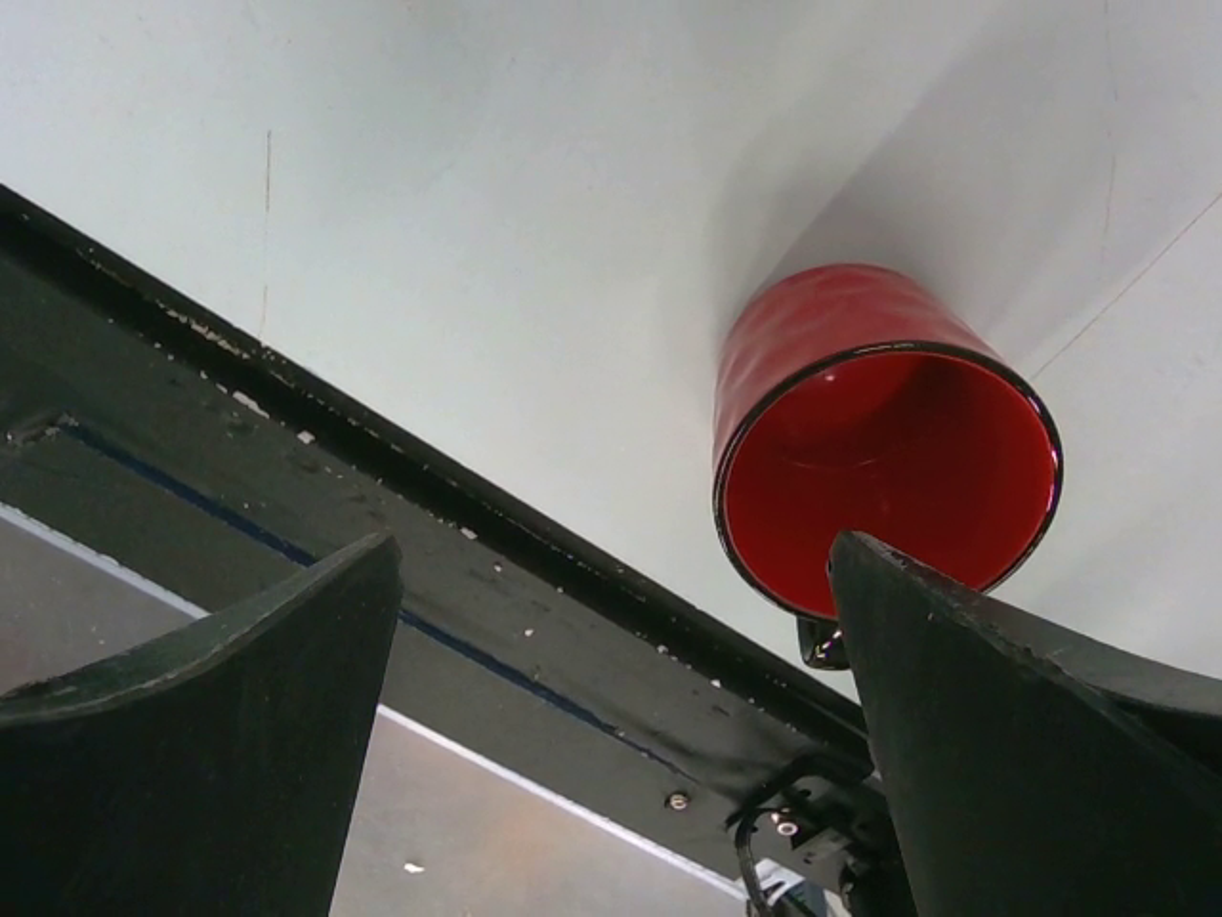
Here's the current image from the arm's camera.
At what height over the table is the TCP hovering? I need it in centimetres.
13.3

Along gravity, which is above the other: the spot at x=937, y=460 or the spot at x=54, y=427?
spot at x=937, y=460

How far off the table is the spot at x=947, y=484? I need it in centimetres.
4.6

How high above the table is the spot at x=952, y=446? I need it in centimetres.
3.7

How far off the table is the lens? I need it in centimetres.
25.3

